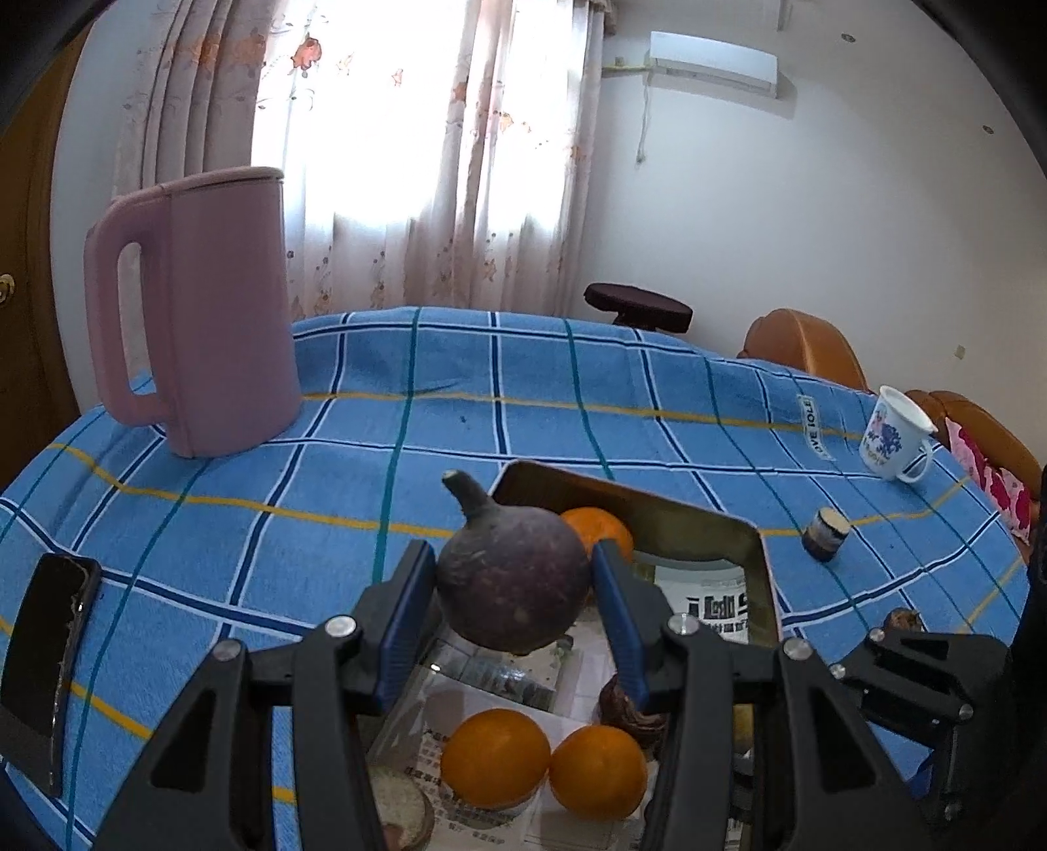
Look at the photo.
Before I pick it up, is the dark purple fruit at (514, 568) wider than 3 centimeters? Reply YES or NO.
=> YES
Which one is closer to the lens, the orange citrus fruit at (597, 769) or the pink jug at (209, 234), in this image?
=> the orange citrus fruit
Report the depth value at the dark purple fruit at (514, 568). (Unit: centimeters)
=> about 10.4 centimeters
